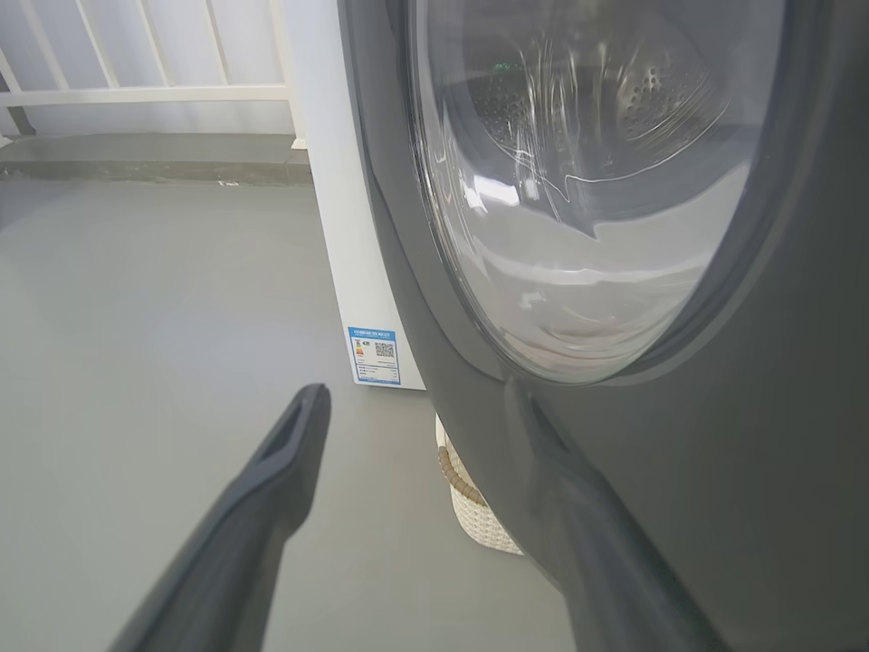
Before the grasp: does the blue label fit within a 0.03 m grip aperture? Yes or no? No.
Out of the white railing and the blue label, which is closer in? The blue label.
